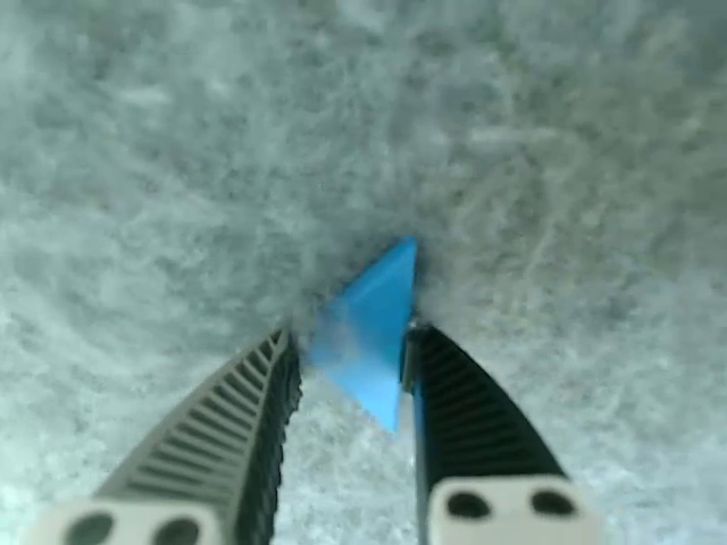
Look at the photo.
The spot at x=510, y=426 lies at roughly 9.2 centimetres from the camera.
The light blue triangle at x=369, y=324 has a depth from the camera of 10.9 centimetres.
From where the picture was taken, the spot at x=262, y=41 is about 9.0 centimetres away.
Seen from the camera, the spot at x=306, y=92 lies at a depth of 9.4 centimetres.
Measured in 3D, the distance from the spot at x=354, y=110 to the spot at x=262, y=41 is 2.0 centimetres.
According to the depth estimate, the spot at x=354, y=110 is 9.6 centimetres from the camera.
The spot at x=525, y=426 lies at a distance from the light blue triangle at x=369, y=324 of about 3.6 centimetres.
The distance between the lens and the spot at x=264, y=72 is 9.2 centimetres.
